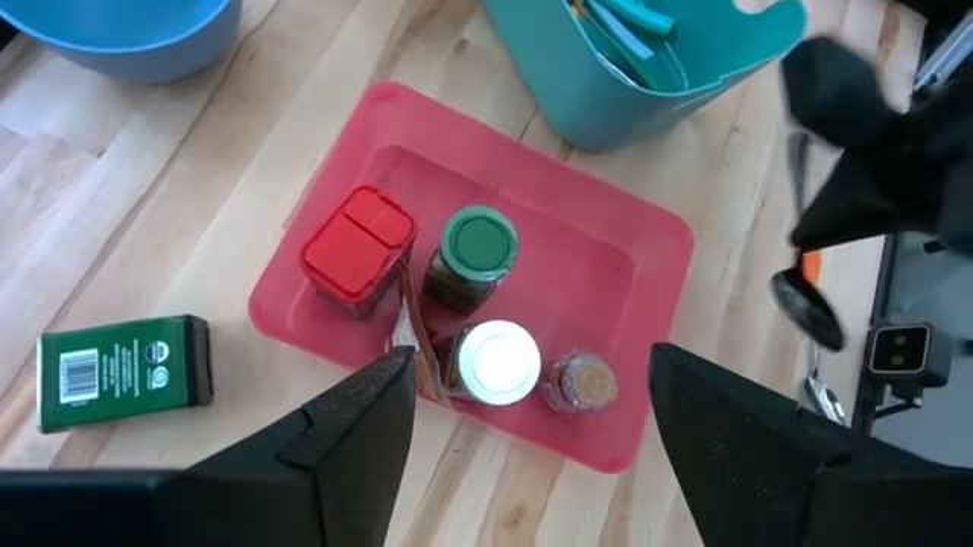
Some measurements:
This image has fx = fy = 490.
1. From the wrist camera view, how far is the red-lidded box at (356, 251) from the fingertips?
approx 198 mm
2. Left/right offset of the green-lidded jar at (475, 257) with respect to the end effector?
From here, 19 mm to the left.
3. How far do I shift left or right to line up with the small spice jar at (579, 382)?
47 mm to the right, more or less.
4. Exercise: find the lateral displacement from the fingertips to the green packet.
It comes to 228 mm to the left.
5. Given the gripper's current pointing direction, how far ahead of the fingertips is the small spice jar at (579, 382)?
181 mm or so.
